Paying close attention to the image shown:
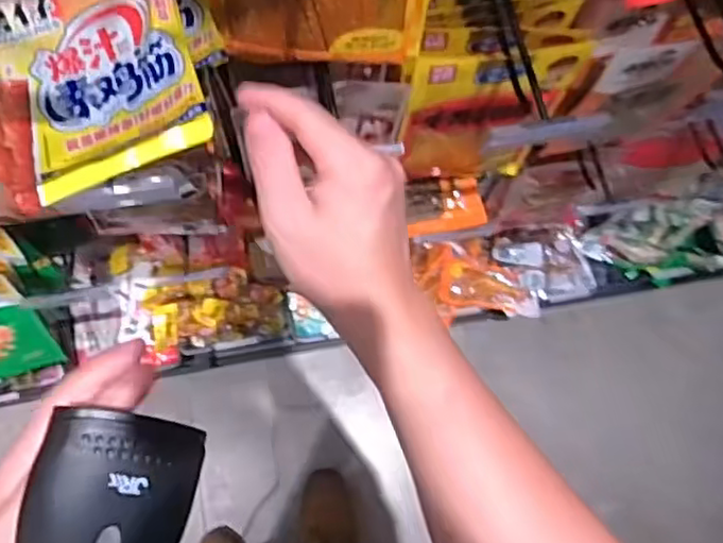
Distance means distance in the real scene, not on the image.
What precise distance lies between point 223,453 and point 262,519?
0.493 ft

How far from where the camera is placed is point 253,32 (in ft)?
1.69

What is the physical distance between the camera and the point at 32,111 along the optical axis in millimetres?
438

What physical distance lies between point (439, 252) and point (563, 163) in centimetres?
41.6

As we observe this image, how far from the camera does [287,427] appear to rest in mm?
1475

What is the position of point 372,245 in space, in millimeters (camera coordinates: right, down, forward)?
(5, -14, 360)

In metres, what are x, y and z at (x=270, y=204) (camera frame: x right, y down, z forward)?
(-0.049, -0.036, 0.360)

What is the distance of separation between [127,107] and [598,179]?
67.5 centimetres

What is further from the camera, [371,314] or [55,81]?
[55,81]

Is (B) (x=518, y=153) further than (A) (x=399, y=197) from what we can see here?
Yes

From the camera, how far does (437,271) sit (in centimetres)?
132.6

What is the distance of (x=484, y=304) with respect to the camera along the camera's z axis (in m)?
1.34

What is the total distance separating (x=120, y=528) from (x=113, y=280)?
109.6 cm

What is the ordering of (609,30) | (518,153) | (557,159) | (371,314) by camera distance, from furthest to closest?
(557,159), (518,153), (609,30), (371,314)

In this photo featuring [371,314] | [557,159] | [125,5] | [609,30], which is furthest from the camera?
[557,159]

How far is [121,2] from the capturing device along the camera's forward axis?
412 mm

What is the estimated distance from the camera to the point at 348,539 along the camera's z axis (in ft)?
4.57

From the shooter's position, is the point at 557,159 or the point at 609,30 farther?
the point at 557,159

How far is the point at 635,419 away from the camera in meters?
1.68

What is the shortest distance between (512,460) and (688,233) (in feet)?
4.00

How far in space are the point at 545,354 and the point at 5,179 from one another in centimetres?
146.8

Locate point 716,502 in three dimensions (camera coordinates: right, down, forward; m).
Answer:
(0.766, 0.488, 1.646)

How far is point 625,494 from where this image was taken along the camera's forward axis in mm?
1754
